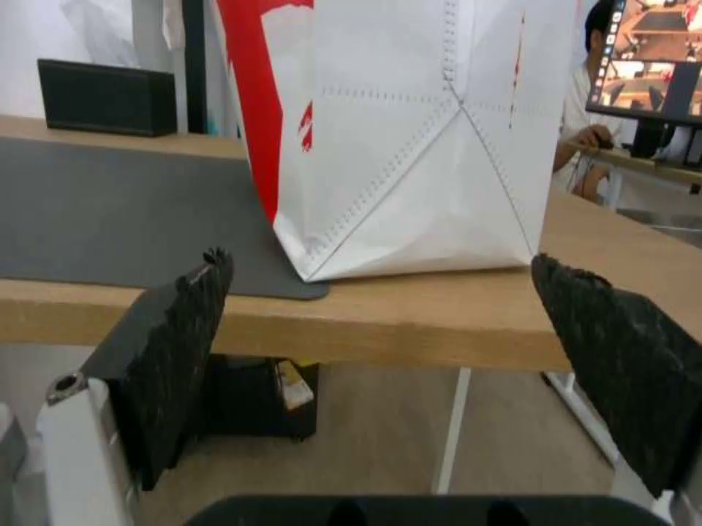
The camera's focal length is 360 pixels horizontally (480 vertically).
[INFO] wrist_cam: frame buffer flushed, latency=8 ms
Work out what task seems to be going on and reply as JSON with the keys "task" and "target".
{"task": "approaching an object with an open gripper, possibly to grasp it", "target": "white and red bag"}

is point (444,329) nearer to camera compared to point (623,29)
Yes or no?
Yes.

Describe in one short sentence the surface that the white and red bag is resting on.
It rests on a light wooden tabletop, partly over a dark grey mat.

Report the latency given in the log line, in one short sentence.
The logged latency is 8 ms.

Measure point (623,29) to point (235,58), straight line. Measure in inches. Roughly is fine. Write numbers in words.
Forty-nine inches.

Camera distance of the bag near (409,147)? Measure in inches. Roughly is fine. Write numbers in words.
Nine inches.

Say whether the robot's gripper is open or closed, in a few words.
Wide open

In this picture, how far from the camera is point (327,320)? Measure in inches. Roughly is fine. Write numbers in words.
Eight inches.

